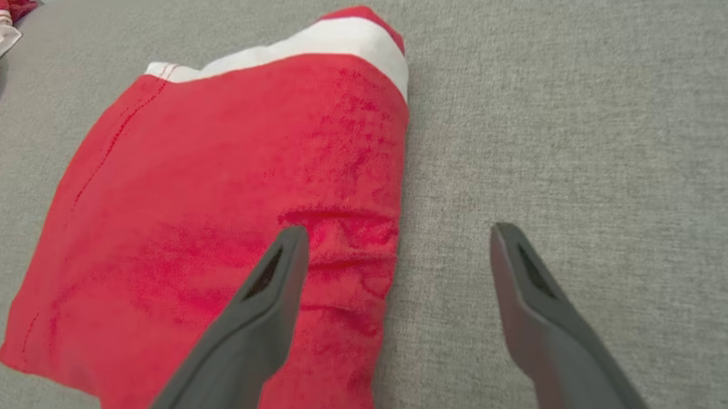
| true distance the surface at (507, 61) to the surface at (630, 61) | 4.8 cm |
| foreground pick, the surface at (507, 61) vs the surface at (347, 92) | the surface at (347, 92) |
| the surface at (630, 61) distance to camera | 16.5 cm |
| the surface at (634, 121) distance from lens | 15.5 cm |
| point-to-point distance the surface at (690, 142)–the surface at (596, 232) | 4.5 cm |
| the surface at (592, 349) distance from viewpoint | 7.0 cm |
